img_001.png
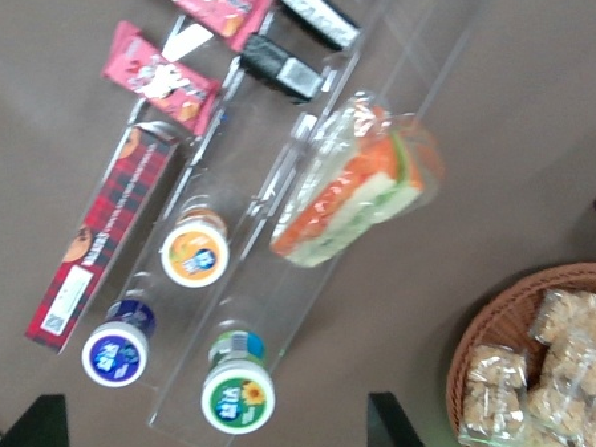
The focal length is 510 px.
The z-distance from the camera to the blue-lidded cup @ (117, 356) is 42.7 cm.
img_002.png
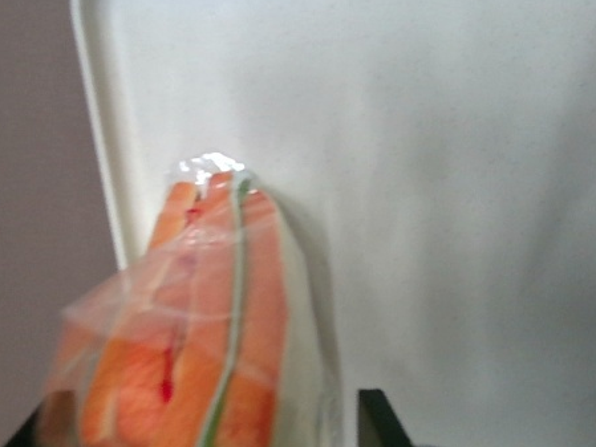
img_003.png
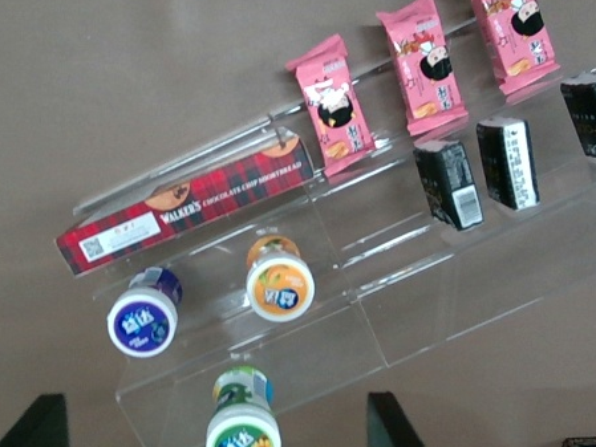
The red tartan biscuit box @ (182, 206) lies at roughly 44.6 cm from the camera.
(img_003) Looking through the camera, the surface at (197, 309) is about 58.2 cm away.
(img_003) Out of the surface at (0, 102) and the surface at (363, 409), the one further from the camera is the surface at (363, 409).
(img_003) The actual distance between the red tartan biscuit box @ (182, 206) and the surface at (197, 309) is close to 17.8 cm.
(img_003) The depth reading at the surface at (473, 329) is 62.3 cm.
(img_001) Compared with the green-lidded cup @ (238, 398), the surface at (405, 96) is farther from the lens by 20.2 cm.
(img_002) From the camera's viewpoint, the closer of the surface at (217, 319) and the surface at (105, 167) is the surface at (217, 319).
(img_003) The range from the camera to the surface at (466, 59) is 55.7 cm.
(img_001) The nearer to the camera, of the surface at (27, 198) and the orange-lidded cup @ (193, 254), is the orange-lidded cup @ (193, 254).
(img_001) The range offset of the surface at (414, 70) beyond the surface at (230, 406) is 19.7 cm.
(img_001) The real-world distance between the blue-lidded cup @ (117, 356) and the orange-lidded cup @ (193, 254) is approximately 11.2 cm.
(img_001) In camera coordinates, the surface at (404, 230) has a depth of 61.5 cm.
